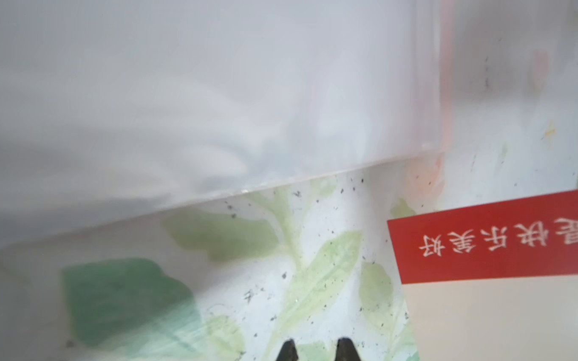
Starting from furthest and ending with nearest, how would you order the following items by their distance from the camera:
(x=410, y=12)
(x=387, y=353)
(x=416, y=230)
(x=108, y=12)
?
(x=387, y=353)
(x=410, y=12)
(x=416, y=230)
(x=108, y=12)

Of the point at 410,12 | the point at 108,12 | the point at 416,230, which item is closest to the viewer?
the point at 108,12

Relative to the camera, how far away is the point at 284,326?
0.436ft

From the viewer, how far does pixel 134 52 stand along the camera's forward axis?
89 mm

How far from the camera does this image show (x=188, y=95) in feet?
0.319

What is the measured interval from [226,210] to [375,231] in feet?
0.277

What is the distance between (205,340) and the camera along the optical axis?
116 millimetres

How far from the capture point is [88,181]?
0.088 meters

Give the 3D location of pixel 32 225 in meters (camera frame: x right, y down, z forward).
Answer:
(-0.071, 0.012, 0.089)

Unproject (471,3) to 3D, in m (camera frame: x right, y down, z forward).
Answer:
(0.120, -0.108, 0.180)

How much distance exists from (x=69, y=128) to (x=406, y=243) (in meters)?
0.119

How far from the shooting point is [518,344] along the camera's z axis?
0.103 metres

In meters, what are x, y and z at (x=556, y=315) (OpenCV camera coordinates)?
(0.101, 0.048, 0.095)

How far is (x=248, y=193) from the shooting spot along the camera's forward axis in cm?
11.9

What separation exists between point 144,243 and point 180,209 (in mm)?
16

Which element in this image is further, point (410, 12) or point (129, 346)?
point (410, 12)

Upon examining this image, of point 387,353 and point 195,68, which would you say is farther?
point 387,353

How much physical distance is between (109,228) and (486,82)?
0.238 metres

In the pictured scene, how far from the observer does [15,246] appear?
0.089 metres

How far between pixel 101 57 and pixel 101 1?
0.013 metres

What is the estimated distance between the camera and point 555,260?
9.1cm

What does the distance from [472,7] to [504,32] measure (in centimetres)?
4.6

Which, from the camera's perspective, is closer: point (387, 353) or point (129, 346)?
point (129, 346)
